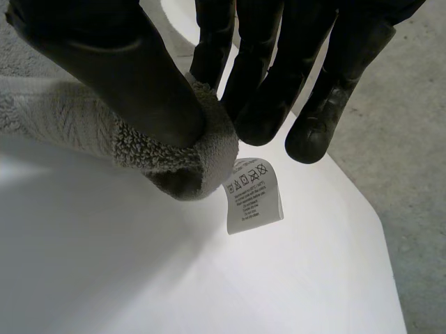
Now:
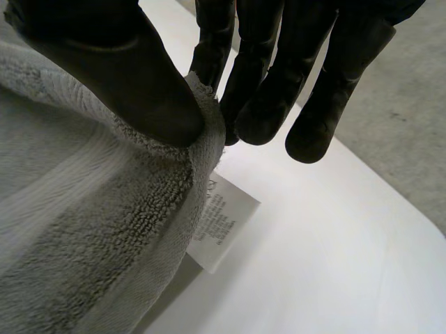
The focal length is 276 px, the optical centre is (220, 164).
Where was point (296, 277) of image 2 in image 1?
[298, 223]
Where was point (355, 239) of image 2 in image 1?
[328, 204]
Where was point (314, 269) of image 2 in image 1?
[308, 219]
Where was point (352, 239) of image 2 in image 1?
[326, 203]
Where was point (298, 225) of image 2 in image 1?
[292, 184]
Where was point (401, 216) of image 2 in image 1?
[351, 194]
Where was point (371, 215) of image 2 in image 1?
[334, 189]
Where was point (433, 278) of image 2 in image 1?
[374, 242]
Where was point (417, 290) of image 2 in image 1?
[367, 247]
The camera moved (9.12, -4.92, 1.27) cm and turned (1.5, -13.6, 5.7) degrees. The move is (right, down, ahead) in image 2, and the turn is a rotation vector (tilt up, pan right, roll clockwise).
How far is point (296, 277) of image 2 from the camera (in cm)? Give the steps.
Match in image 1: (298, 223)
Lens distortion: small
With the camera's turn undone = (298, 223) rotated by (-1.5, 13.6, -5.7) degrees = (383, 225)
Parallax in x = 383 - 296 = 87 px
Pixels from centre = 383 - 220 = 163 px
Depth = (focal length * move right - pixels from centre * move ahead) / parallax = (276 * 9.12 - 163 * 1.27) / 87 = (2517.12 - 207.01) / 87 = 2310.11 / 87 = 26.6 cm
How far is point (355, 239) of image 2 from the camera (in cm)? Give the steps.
Match in image 1: (328, 204)
Lens distortion: small
With the camera's turn undone = (328, 204) rotated by (-1.5, 13.6, -5.7) degrees = (418, 201)
Parallax in x = 418 - 355 = 63 px
Pixels from centre = 418 - 220 = 198 px
Depth = (focal length * move right - pixels from centre * move ahead) / parallax = (276 * 9.12 - 198 * 1.27) / 63 = (2517.12 - 251.46) / 63 = 2265.66 / 63 = 36.0 cm
